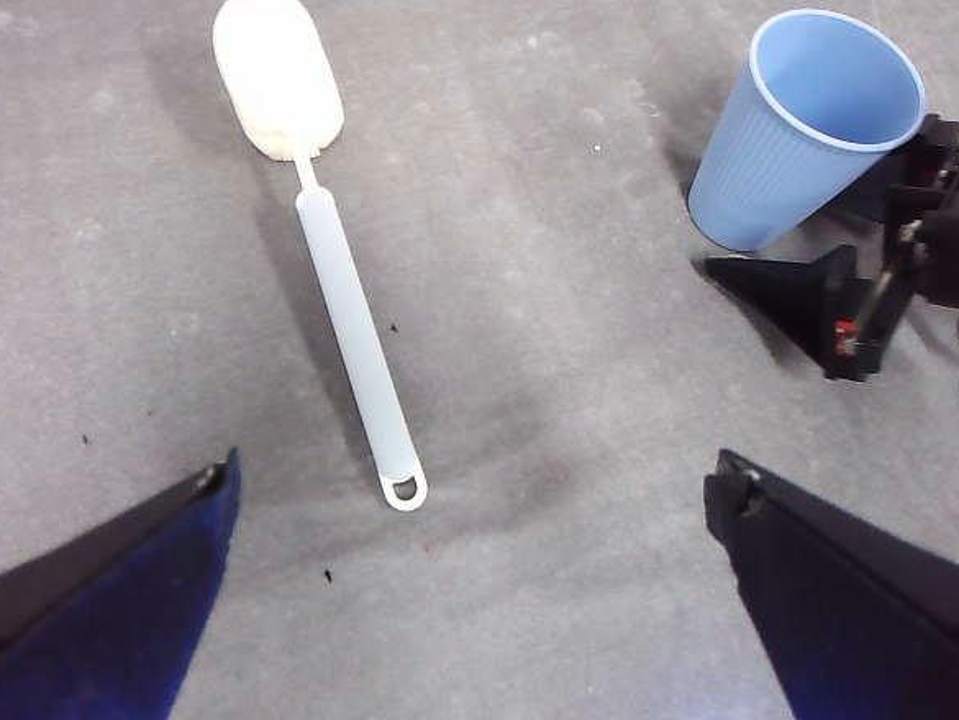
In the wrist camera frame, the gripper points at the ribbed blue cup at column 828, row 95 by going up.
The remaining forward travel before the fingers are even with the brush handle at column 394, row 453 is 0.183 m.
Along where the gripper points, the separation between its tips and the ribbed blue cup at column 828, row 95 is 0.268 m.
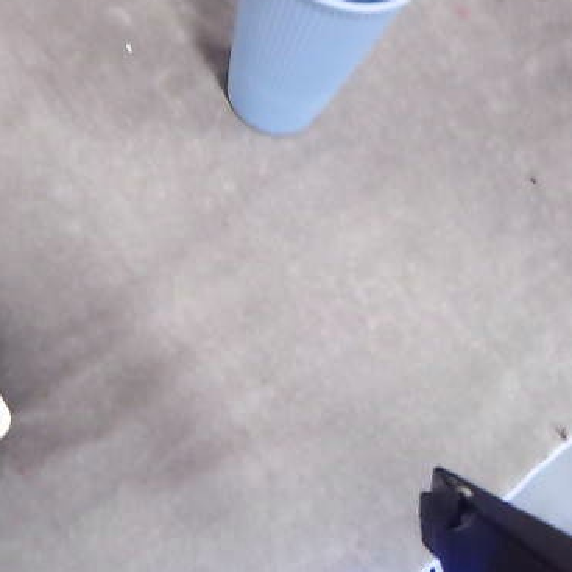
In the wrist camera frame, the gripper points at the ribbed blue cup at column 306, row 30 by going up.
The remaining forward travel before the fingers are even with the ribbed blue cup at column 306, row 30 is 0.239 m.
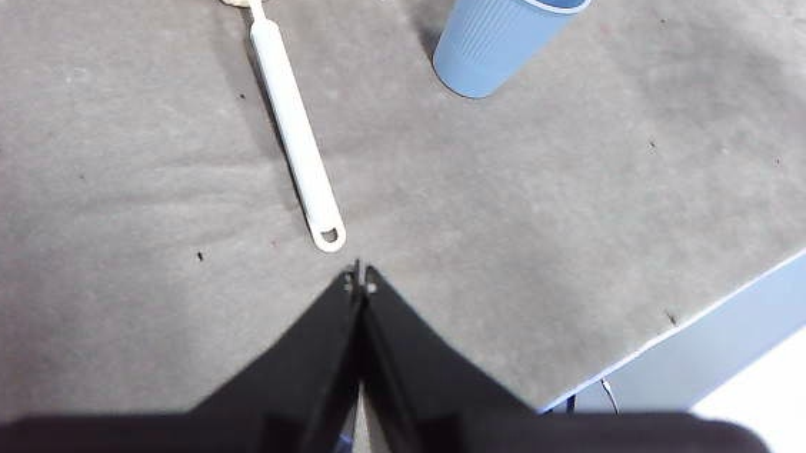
The remaining forward travel before the fingers are even with the brush handle at column 325, row 220 is 0.232 m.
